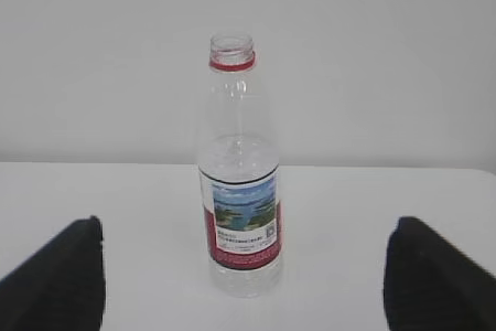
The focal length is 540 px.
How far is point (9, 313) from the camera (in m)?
0.081
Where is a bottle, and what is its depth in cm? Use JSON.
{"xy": [237, 156], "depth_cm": 38.2}
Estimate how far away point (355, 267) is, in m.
0.474
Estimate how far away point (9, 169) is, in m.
0.616
